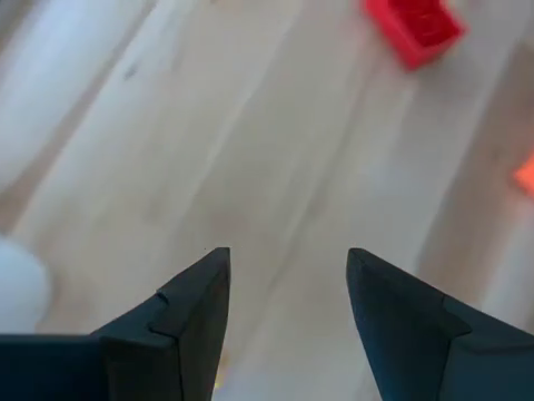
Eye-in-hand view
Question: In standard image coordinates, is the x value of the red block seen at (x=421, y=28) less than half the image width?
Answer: no

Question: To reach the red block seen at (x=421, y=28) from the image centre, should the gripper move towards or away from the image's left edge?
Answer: away from

